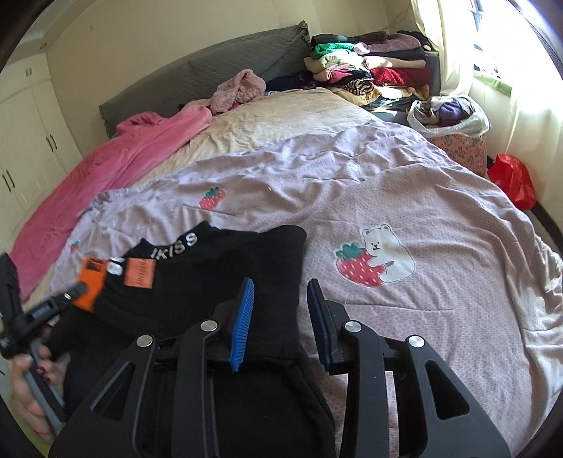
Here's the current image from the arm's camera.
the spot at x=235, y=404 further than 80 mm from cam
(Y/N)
Y
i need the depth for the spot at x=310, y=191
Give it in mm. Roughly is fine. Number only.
335
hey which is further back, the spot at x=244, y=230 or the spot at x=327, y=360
spot at x=244, y=230
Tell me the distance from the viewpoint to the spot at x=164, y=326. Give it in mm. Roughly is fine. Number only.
206
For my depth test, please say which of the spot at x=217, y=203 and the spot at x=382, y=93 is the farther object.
spot at x=382, y=93
